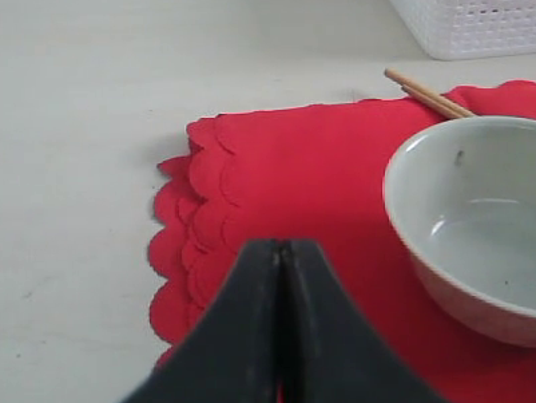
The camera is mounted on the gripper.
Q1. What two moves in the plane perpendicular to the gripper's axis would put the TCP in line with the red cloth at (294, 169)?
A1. 0.008 m right, then 0.098 m down

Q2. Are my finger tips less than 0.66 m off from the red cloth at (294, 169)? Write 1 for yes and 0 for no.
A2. 1

